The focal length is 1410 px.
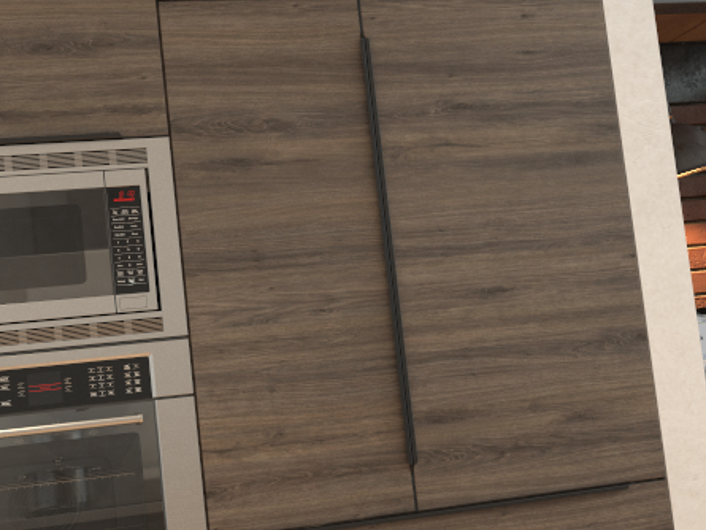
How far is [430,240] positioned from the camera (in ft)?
10.2

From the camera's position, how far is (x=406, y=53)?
3155 mm

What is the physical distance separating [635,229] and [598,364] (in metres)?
0.33

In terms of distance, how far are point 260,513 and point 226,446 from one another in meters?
0.16

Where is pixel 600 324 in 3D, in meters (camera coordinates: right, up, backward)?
(0.56, -0.14, -3.19)

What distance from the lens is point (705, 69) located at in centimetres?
489

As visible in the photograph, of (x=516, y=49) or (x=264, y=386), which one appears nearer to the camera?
(x=264, y=386)

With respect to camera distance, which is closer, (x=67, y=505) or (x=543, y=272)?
(x=543, y=272)

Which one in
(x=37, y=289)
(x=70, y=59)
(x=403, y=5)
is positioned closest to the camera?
(x=70, y=59)

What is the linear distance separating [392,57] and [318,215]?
0.40m

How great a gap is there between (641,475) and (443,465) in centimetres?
47

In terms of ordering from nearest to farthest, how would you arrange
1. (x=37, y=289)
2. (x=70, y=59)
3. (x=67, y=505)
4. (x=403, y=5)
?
(x=70, y=59)
(x=403, y=5)
(x=37, y=289)
(x=67, y=505)

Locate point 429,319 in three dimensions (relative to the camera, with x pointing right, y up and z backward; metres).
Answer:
(0.17, -0.12, -3.09)

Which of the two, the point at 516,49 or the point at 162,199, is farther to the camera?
the point at 516,49

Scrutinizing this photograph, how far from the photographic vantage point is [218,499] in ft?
9.59

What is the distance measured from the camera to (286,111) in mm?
3066

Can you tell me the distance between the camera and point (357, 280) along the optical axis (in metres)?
3.06

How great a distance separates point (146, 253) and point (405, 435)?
0.67 metres

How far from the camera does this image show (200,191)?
299cm

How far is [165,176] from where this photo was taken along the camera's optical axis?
298 cm

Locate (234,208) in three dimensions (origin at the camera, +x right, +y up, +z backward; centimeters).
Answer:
(-25, 12, -301)

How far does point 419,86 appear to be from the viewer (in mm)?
3153

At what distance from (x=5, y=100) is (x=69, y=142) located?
15 cm
